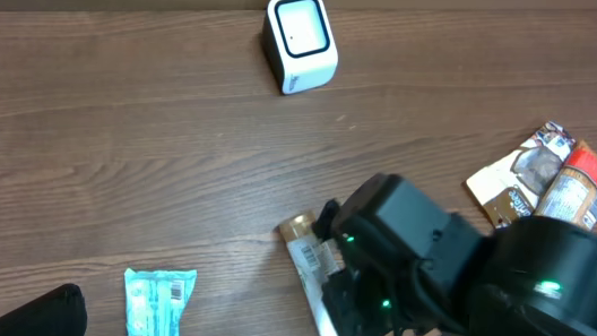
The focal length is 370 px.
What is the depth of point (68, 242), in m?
0.461
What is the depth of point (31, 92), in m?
0.512
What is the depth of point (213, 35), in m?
0.591
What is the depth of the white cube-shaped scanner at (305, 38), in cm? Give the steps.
Physical size: about 10.1 cm
Endpoints: (265, 50), (330, 31)
Size in the image = sqrt((330 - 265)^2 + (50 - 31)^2) = 68 px
Depth = focal length * physical size / size in the image = 370 * 10.1 / 68 = 55.0 cm
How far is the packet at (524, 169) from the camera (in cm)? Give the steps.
Physical size: about 8.2 cm
Endpoints: (511, 151), (542, 194)
Size in the image = sqrt((542 - 511)^2 + (194 - 151)^2) = 53 px
Depth = focal length * physical size / size in the image = 370 * 8.2 / 53 = 57.2 cm
